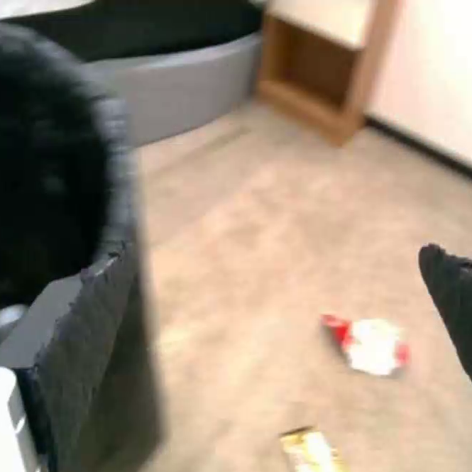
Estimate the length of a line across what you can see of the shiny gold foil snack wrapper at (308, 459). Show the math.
Physical size: about 7.5 cm
Edges: (291, 468), (333, 448)
Size in the image = sqrt((333 - 291)^2 + (468 - 448)^2) = 47 px
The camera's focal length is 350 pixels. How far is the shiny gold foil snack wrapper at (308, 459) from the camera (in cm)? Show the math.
Depth = focal length * physical size / size in the image = 350 * 7.5 / 47 = 55.9 cm
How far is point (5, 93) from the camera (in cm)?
27.4
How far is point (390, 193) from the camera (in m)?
1.18
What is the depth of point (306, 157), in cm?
122.1
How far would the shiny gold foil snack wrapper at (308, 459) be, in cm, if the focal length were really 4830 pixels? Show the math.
Depth = focal length * physical size / size in the image = 4830 * 7.5 / 47 = 770.7 cm
